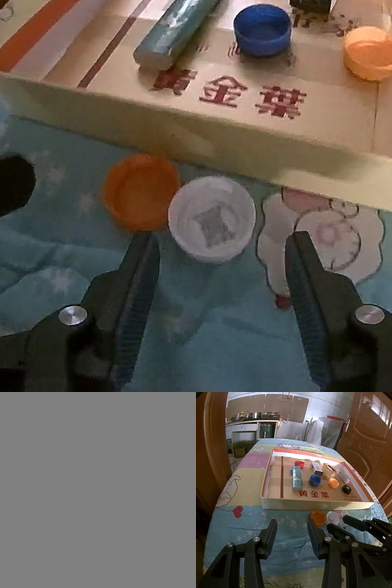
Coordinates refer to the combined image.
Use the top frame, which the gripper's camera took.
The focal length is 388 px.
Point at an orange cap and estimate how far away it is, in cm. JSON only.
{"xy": [142, 192], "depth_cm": 14.3}
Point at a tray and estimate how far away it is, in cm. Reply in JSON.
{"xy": [358, 182], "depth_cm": 13.1}
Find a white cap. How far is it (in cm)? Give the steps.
Position in the image: (212, 218)
Endpoints: (168, 220), (256, 220)
Apparent span = 256 − 168 = 88 px
True span ≈ 3.0 cm
Distance = focal length × true span / apparent span = 388 × 3.0 / 88 = 13.2 cm
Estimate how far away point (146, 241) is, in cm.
10.9
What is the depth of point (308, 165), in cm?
13.3
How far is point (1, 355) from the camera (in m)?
0.063
